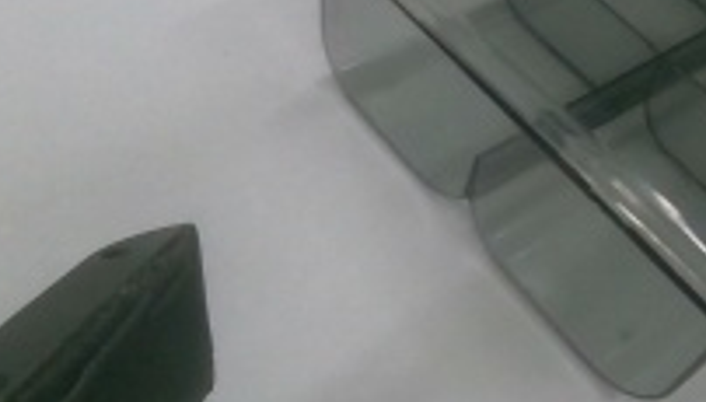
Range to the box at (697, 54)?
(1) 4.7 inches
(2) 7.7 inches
(2) 7.7 inches
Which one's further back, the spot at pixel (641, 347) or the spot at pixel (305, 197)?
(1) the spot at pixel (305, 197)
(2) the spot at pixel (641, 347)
(1) the spot at pixel (305, 197)
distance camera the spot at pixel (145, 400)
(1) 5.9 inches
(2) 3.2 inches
(2) 3.2 inches
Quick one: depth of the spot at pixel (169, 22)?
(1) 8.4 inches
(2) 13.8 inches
(1) 8.4 inches
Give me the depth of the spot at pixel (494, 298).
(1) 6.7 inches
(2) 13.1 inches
(1) 6.7 inches
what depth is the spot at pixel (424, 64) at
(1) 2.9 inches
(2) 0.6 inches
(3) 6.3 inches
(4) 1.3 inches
(3) 6.3 inches
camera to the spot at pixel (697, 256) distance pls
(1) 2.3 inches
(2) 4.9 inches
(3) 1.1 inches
(2) 4.9 inches
